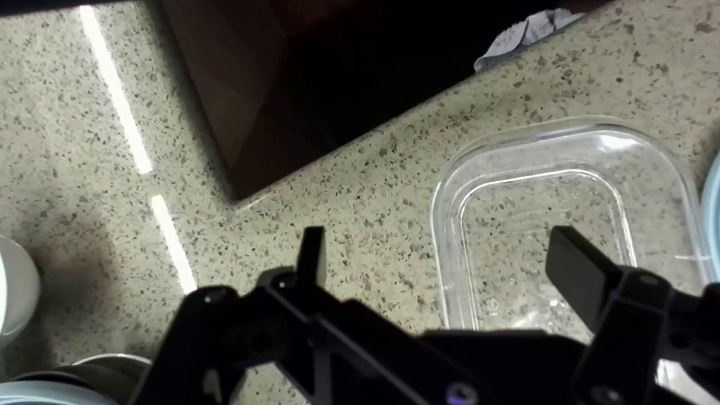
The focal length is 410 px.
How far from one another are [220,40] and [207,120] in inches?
11.12

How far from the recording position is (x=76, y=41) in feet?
1.199

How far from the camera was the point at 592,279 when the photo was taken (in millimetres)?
131

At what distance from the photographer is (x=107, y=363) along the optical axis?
286 mm

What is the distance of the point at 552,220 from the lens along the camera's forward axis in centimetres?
26.8

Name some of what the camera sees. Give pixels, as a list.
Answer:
- clear plastic container (540, 154)

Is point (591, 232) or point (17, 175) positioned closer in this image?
point (591, 232)

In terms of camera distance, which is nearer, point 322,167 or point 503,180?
point 503,180

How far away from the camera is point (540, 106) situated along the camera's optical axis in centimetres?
27.5

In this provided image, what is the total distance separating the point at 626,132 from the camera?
0.860ft

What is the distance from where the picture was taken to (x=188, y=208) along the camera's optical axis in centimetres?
32.8

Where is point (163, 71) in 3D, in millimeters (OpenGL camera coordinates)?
(-166, 110, -344)

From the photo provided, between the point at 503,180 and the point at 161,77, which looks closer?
the point at 503,180

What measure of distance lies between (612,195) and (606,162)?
2.2 cm

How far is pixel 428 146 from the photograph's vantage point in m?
0.290

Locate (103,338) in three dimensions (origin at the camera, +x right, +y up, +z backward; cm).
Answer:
(-21.0, -11.0, -33.4)

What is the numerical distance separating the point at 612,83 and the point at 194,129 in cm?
30.7

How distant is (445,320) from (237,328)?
19.9 cm
